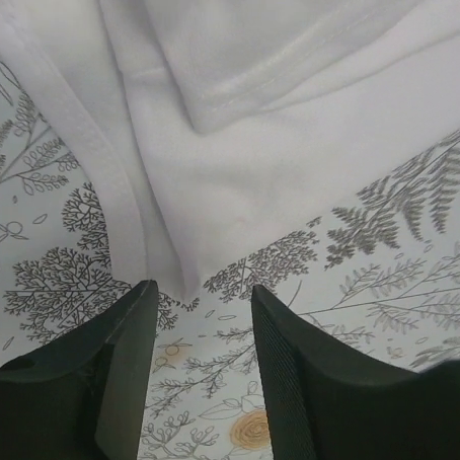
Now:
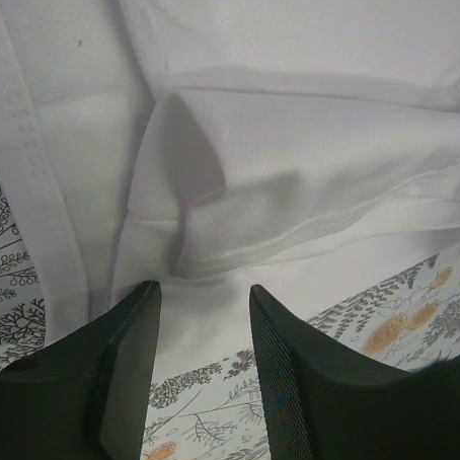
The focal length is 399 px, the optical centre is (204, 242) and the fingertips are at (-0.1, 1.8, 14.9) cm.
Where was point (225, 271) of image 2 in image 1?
[242, 117]
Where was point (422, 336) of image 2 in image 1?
out of view
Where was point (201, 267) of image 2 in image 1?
[205, 109]
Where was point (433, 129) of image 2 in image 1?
out of view
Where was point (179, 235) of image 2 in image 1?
[173, 82]
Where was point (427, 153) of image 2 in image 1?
out of view
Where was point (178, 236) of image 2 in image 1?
[173, 84]
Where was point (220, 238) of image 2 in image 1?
[200, 59]
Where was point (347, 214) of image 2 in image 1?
[367, 5]
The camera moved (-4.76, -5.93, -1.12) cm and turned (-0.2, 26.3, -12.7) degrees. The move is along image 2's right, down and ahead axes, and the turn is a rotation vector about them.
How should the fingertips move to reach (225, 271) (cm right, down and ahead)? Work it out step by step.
In image 1: (242, 117)
Lens distortion: small
Without the rotation = (242, 117) rotated by (0.2, -26.3, 12.7) degrees = (83, 100)
Disparity in y = 100 - 271 = -171 px
Pixels from centre = 100 - 242 = -142 px
Depth = (focal length · move down - pixels from centre · move ahead) / disparity = (399 · (-5.93) - (-142) · (-1.12)) / (-171) = (-2366.07 - 159.04) / (-171) = -2525.11 / (-171) = 14.8 cm
Right of the camera = (x - centre x) · depth / focal length = (225 - 204) · 14.8 / 399 = 0.8 cm
Down from the camera = (y - centre y) · depth / focal length = (271 - 242) · 14.8 / 399 = 1.1 cm
Offset = (right, down, depth) - fingertips = (0.8, 1.1, 14.8) - (-0.1, 1.8, 14.9) = (0.9, -0.7, -0.1) cm
Between the fingers? yes
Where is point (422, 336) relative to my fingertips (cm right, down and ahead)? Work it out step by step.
In image 1: out of view, so can't triangulate
Depth ≈ 32.5 cm
Right of the camera ≈ 17.9 cm
Down from the camera ≈ 7.8 cm
Offset = (right, down, depth) - fingertips = (17.9, 7.8, 32.5) - (-0.1, 1.8, 14.9) = (18.0, 6.0, 17.6) cm
Between the fingers? no
